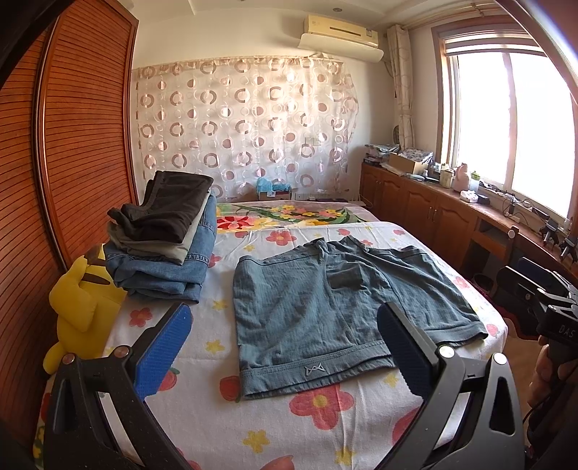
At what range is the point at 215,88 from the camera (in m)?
1.599

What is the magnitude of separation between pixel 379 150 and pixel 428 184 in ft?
2.087

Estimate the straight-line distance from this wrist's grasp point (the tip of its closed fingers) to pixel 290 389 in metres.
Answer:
0.139

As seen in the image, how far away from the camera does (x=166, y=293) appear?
0.972 feet

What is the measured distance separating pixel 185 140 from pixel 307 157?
117.2 cm

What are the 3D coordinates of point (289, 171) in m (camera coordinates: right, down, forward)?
(0.064, -0.697, 2.069)

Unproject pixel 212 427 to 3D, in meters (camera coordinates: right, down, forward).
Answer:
(-0.070, 0.180, 0.159)

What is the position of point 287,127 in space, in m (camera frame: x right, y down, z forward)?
(0.038, -1.078, 1.878)

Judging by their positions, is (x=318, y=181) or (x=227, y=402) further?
(x=318, y=181)

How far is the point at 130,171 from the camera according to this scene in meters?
1.010

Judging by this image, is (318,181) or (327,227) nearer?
(327,227)

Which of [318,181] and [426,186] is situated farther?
[318,181]

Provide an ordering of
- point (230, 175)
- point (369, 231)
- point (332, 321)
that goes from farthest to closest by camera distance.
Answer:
point (230, 175) > point (369, 231) > point (332, 321)

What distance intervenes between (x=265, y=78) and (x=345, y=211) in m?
1.410

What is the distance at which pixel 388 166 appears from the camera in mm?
1790

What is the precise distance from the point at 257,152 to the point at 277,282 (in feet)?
6.049

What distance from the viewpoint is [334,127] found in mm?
1915

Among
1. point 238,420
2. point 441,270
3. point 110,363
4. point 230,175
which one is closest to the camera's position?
point 110,363

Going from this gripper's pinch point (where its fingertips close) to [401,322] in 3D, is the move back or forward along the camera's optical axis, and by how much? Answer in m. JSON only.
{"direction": "back", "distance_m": 0.048}

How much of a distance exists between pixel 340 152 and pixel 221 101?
1.239m

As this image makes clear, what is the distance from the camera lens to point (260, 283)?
35.7cm

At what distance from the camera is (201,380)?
20.8 centimetres

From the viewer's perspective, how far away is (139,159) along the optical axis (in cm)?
177.0

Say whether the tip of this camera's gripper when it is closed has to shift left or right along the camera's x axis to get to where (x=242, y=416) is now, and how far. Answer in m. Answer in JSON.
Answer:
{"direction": "left", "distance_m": 0.040}

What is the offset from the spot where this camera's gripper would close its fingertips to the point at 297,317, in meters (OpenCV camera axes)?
(0.020, 0.063, 0.160)

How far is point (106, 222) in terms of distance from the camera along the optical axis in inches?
31.27

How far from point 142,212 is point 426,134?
7.335 feet
